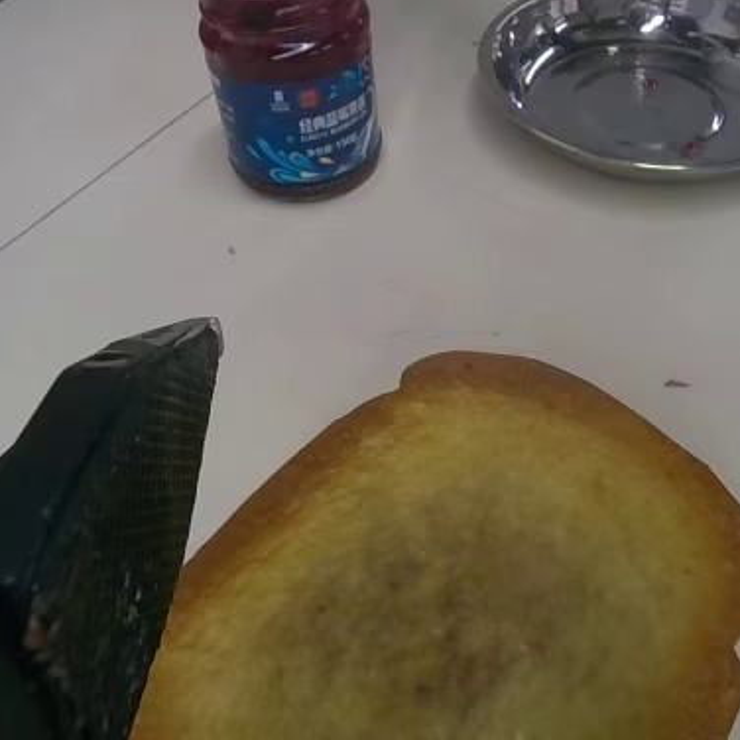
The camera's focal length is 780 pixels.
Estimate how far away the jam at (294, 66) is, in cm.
26.0
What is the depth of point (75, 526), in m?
0.062
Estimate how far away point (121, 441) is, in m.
0.070
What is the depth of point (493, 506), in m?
0.181
